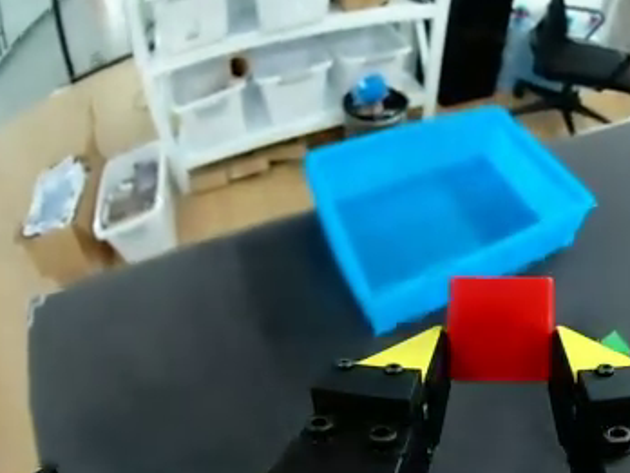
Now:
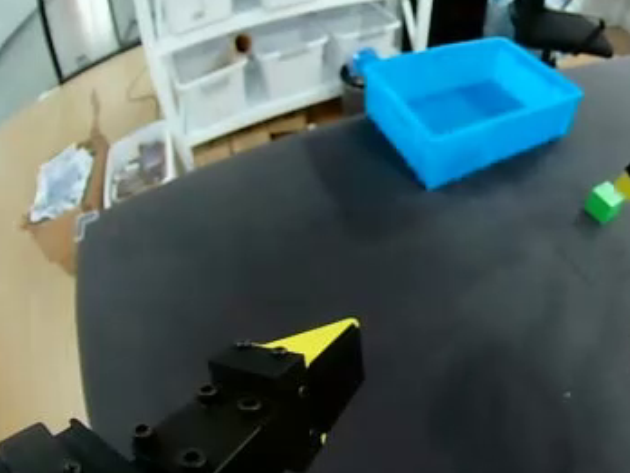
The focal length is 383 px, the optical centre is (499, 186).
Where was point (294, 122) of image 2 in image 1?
[295, 149]
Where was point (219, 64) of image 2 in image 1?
[217, 86]
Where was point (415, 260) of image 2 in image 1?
hidden
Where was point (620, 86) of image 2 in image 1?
out of view
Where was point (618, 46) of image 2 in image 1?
out of view
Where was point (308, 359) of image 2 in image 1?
on the gripper
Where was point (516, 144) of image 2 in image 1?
[500, 271]
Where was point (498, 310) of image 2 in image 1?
out of view
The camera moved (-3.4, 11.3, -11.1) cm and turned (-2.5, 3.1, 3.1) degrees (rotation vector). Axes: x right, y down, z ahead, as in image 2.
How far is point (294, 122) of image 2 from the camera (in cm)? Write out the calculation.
In image 1: (295, 149)
Lens distortion: too large to triangulate
Depth ≈ 144.0 cm
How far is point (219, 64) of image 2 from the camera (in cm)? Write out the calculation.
In image 1: (217, 86)
Lens distortion: too large to triangulate
Depth ≈ 111.1 cm
